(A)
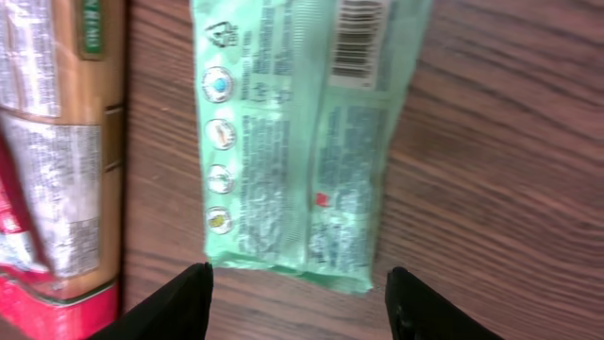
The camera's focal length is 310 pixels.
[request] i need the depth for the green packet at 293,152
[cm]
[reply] 12.9 centimetres
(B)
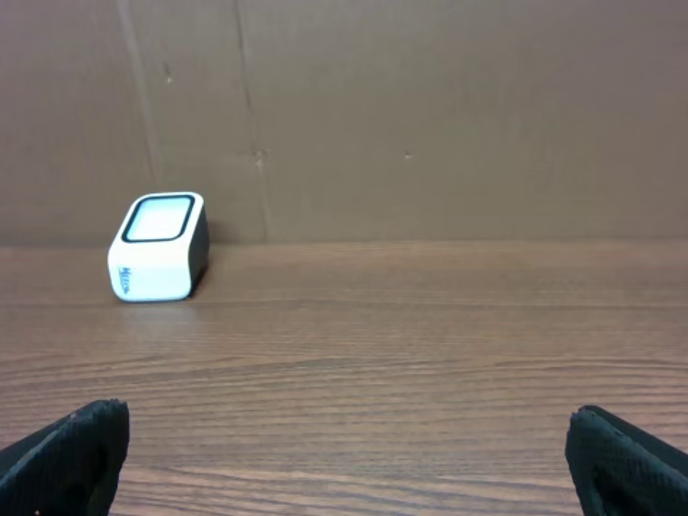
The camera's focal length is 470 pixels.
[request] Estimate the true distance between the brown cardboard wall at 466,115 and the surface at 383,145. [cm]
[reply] 10.6 centimetres
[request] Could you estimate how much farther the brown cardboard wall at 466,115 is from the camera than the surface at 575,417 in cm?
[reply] 46.6 centimetres
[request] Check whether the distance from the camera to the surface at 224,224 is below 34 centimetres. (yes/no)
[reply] No
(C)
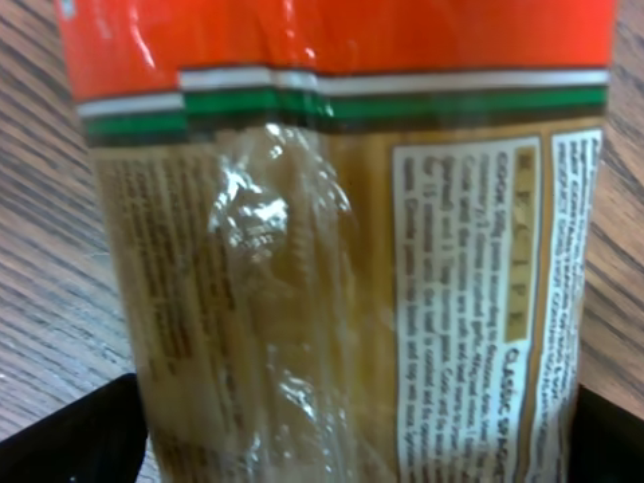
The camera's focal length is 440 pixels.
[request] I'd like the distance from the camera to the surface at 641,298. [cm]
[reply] 9.3 centimetres
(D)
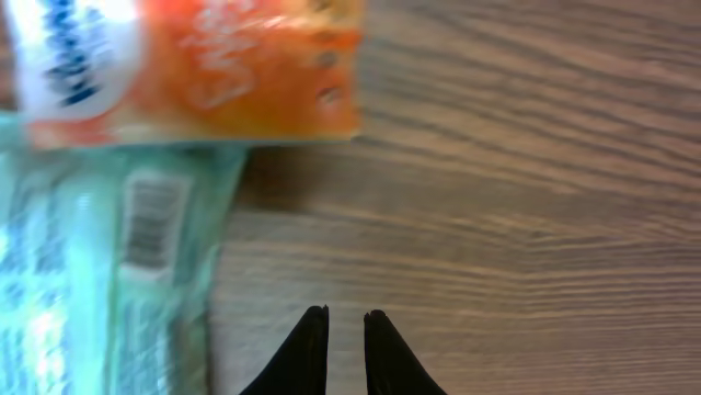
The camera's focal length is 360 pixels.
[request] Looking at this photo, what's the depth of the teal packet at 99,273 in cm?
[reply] 10.4 centimetres
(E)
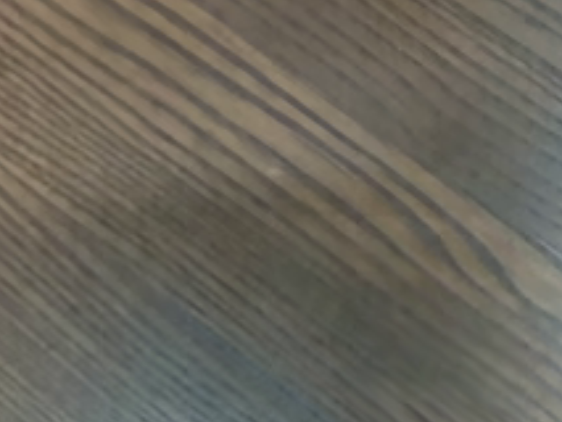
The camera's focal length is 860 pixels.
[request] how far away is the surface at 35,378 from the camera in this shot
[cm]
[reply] 25.6 centimetres
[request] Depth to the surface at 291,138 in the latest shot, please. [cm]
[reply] 23.7 centimetres
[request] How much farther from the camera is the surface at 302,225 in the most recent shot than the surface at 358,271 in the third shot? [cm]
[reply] 17.7 centimetres
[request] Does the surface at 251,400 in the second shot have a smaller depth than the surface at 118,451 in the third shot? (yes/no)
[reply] No
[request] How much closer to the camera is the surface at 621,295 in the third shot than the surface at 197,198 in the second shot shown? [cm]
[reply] 47.0 centimetres
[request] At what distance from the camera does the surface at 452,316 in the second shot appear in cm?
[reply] 46.2 centimetres
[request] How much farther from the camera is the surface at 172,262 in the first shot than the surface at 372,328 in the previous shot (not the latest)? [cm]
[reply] 9.7 centimetres
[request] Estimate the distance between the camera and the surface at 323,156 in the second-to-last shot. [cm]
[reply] 12.1 centimetres
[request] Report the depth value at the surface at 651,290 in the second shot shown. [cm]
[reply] 48.4 centimetres
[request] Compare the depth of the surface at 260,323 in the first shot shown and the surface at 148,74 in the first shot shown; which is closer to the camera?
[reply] The surface at 148,74 in the first shot shown
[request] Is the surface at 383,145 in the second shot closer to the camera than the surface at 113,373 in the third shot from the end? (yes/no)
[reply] No
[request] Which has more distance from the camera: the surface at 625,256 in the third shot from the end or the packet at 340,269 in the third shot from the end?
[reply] The surface at 625,256 in the third shot from the end
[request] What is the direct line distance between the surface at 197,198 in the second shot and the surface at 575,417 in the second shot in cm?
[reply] 53.1 centimetres
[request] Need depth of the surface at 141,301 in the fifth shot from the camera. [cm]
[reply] 24.8 centimetres
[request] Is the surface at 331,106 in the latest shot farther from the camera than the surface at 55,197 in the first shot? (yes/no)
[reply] Yes
